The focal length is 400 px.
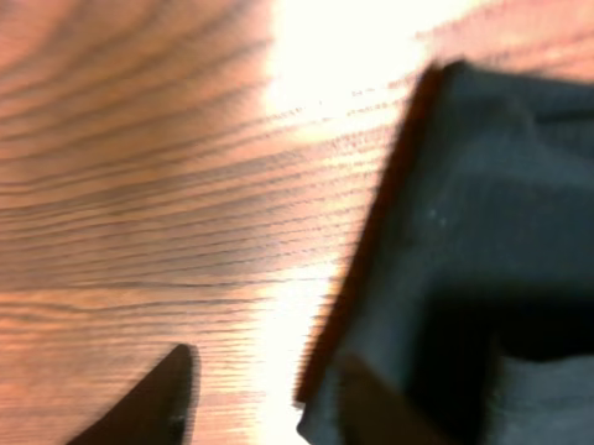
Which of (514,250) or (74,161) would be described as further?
(514,250)

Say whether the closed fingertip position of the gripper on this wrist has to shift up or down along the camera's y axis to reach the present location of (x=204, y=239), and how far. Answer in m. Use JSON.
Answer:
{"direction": "up", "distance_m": 0.027}

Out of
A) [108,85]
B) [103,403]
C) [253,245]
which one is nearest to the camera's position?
[108,85]

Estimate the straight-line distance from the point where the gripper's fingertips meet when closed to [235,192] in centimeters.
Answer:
9.2

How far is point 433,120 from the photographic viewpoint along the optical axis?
0.548ft

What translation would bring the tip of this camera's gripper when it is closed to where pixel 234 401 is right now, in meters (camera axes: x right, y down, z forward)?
(-0.026, 0.063, 0.121)

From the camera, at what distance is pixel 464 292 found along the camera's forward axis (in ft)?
0.631

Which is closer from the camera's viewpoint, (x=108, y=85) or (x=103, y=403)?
(x=108, y=85)

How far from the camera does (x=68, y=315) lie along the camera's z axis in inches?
7.26

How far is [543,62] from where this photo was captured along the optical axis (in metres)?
0.167

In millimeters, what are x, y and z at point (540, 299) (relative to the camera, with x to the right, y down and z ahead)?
(114, 36, 196)

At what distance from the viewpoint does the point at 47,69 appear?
0.474 feet

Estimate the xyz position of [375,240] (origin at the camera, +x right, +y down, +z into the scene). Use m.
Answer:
(0.036, 0.008, 0.188)

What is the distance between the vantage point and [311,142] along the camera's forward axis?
168 mm

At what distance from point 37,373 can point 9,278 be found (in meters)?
0.056

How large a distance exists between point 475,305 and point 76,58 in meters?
0.201

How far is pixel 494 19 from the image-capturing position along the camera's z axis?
0.520 feet

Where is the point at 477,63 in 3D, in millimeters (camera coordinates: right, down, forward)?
(71, -63, 164)

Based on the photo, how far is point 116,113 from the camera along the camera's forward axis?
0.154 metres

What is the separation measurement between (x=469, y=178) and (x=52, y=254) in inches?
7.21

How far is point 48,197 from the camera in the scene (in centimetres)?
16.2

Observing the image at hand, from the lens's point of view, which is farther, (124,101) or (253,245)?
(253,245)

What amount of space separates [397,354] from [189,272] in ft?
0.361

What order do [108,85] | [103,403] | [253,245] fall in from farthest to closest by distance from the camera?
[103,403]
[253,245]
[108,85]

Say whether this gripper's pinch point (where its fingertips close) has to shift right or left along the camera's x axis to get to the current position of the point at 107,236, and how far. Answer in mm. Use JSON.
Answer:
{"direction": "left", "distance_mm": 76}

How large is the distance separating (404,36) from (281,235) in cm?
9.4

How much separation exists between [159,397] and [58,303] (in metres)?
0.146
